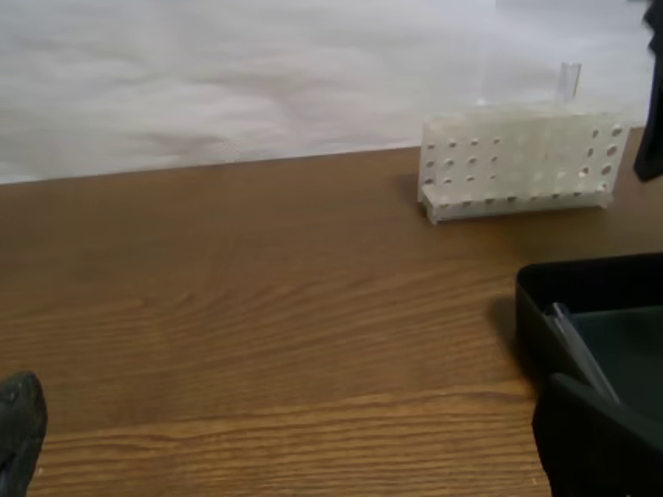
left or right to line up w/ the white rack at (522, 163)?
I'd say right.

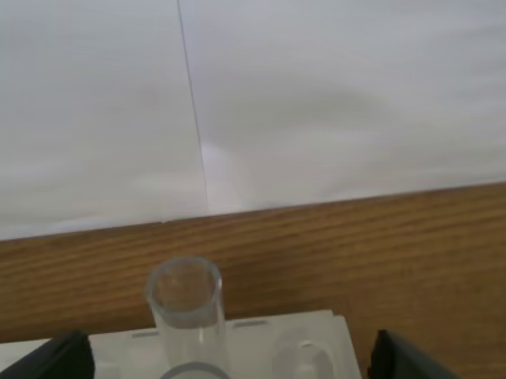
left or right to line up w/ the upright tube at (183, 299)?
I'd say left.

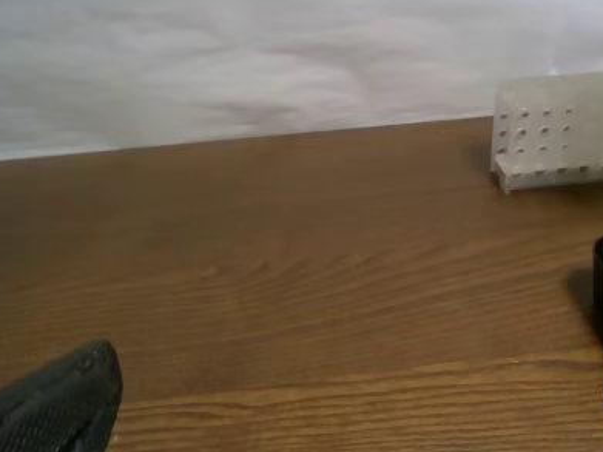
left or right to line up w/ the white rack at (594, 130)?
I'd say right.

